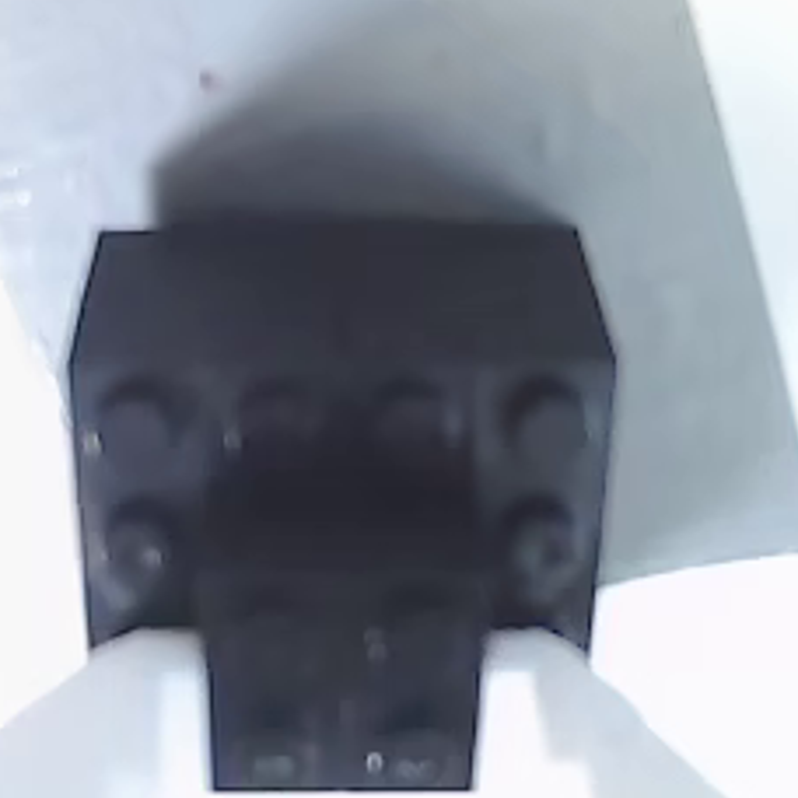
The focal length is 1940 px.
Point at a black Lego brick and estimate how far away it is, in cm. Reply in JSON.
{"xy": [337, 428], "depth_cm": 11.1}
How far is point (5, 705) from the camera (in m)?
0.15
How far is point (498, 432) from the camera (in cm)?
11.1
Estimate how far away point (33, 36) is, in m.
0.13
